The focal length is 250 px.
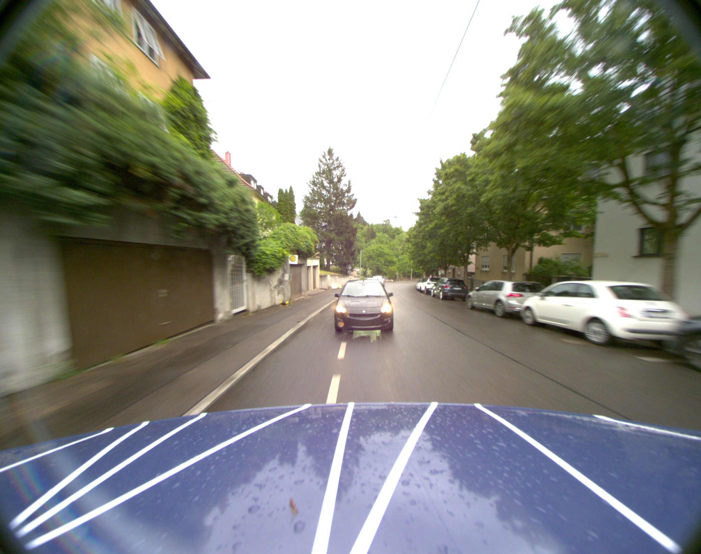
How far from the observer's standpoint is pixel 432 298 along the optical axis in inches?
751

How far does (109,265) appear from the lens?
4305 mm

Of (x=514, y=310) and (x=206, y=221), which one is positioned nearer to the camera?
(x=206, y=221)

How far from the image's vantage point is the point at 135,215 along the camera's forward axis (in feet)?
12.2

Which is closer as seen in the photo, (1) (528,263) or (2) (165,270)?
(2) (165,270)

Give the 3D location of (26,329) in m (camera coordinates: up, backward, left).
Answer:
(-0.64, -3.18, 4.21)

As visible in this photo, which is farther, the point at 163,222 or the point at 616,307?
the point at 616,307

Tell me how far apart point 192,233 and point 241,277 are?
430cm

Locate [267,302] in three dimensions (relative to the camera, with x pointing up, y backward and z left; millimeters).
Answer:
(-1034, -11111, 3821)

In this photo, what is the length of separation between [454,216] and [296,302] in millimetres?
11086

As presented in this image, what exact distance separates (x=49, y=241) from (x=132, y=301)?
1639mm

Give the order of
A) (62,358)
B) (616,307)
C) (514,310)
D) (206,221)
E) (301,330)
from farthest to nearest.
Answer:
(514,310), (301,330), (616,307), (206,221), (62,358)

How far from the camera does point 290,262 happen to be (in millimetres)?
12572

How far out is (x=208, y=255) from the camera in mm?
6969

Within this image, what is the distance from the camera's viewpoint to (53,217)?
2.78m

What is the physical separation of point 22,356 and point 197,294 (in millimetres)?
3478

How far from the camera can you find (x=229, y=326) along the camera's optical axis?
786cm

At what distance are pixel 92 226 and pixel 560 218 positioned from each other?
49.4 ft

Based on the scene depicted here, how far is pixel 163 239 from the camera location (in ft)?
17.6

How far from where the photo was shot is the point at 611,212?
11357 mm

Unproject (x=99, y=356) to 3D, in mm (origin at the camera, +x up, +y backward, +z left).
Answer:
(-1292, -4123, 4230)

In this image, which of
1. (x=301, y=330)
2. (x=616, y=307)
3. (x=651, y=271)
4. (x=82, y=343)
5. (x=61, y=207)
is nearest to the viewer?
(x=61, y=207)

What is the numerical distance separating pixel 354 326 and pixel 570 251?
19493mm
